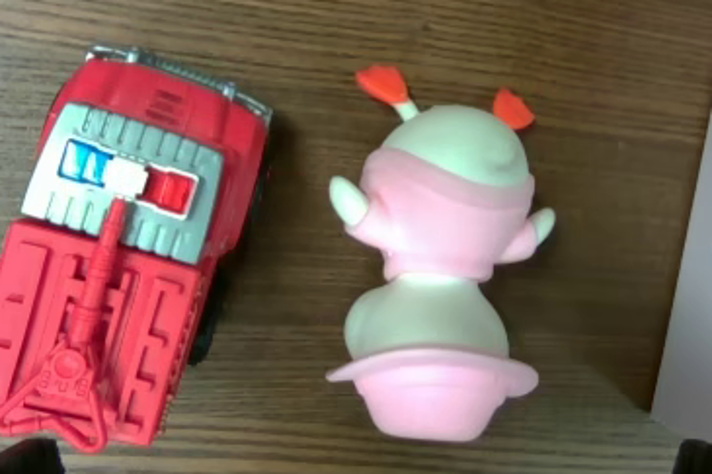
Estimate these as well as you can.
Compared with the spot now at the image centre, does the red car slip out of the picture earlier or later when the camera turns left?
later
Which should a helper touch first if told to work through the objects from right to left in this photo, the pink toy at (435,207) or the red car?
the pink toy
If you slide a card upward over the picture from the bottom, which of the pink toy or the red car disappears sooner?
the red car
